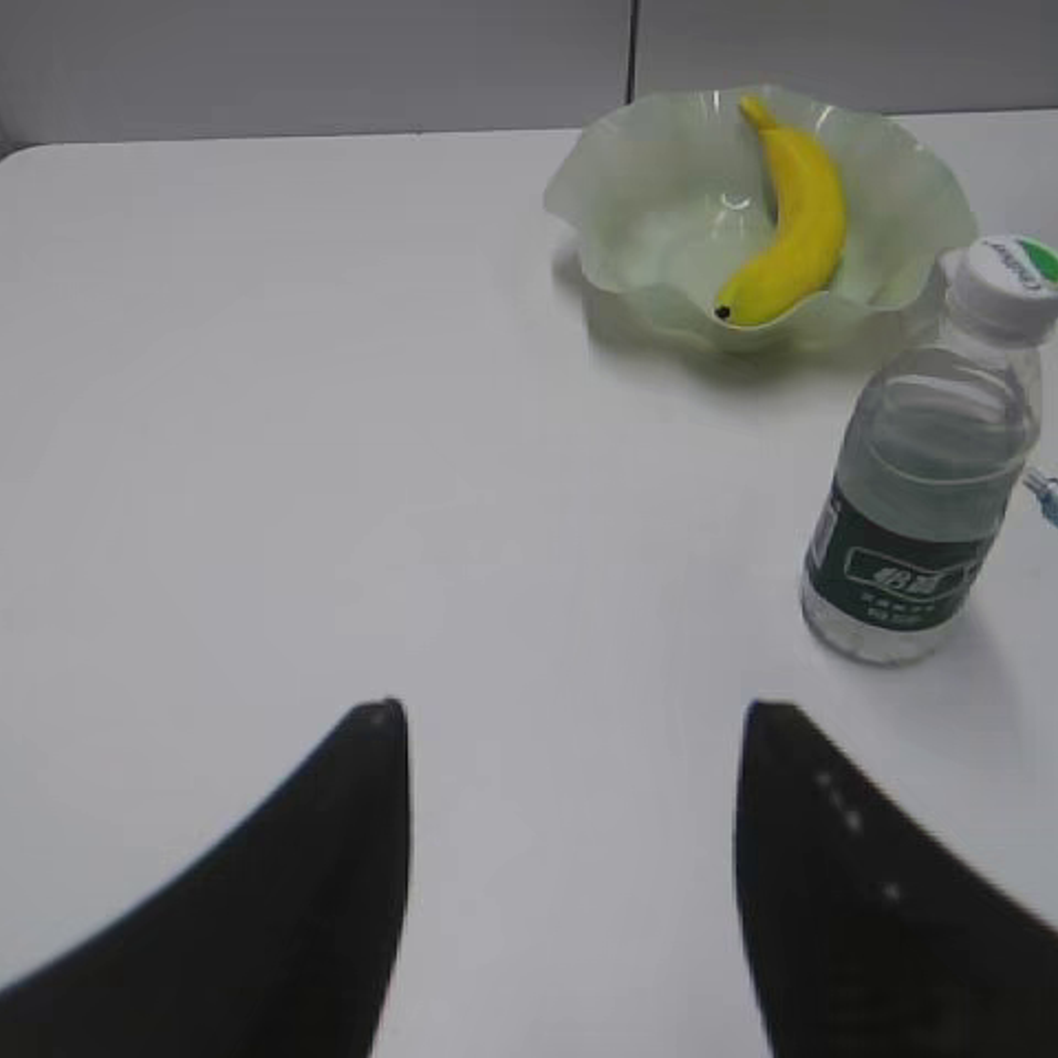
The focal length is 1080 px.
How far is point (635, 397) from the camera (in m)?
0.53
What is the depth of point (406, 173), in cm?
67.2
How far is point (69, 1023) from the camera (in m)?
0.06
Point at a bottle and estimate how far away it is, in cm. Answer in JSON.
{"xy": [926, 474], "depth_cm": 34.6}
